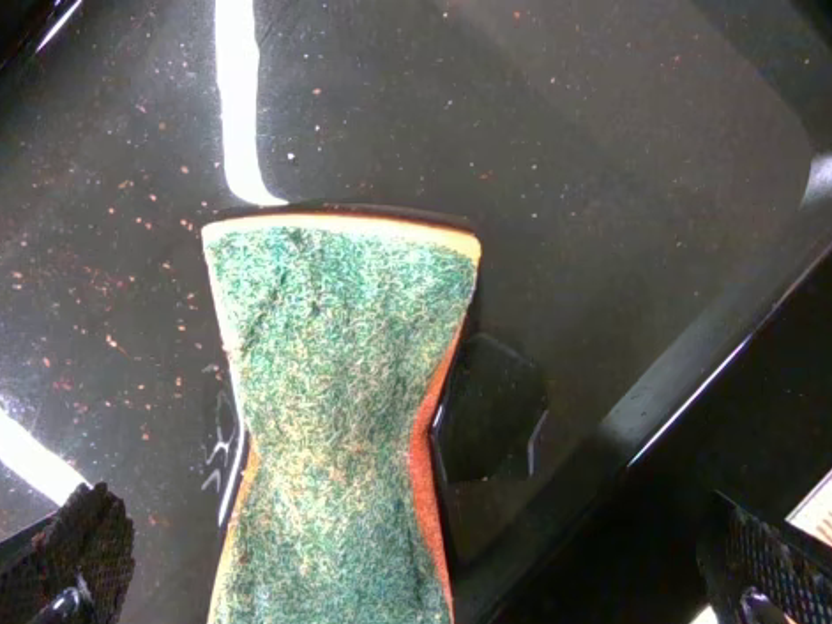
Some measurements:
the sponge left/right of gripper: left
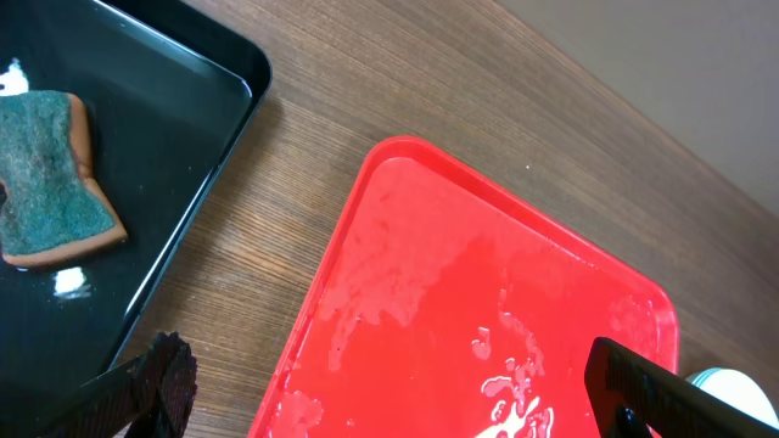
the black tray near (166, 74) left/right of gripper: left
